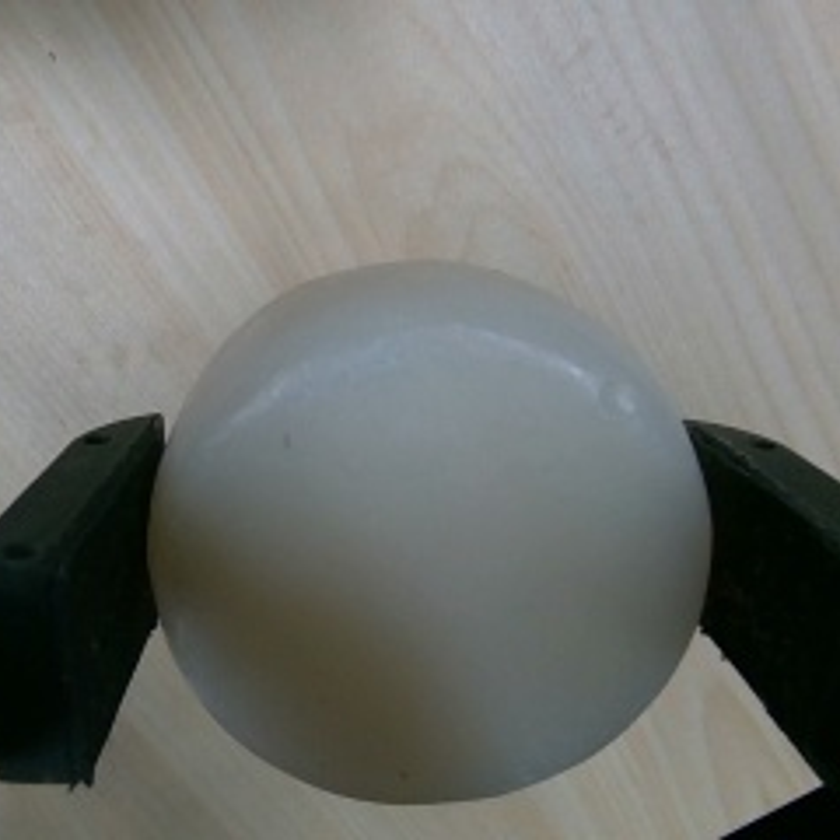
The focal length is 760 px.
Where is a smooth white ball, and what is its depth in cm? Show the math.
Position in the image: (432, 502)
Edge pixels: (152, 532), (708, 532)
Size in the image = 708 - 152 = 556 px
Actual size: about 6.1 cm
Depth = focal length * actual size / size in the image = 760 * 6.1 / 556 = 8.3 cm
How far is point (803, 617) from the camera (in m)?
0.073
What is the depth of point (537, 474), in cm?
7.7
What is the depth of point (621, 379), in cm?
7.8
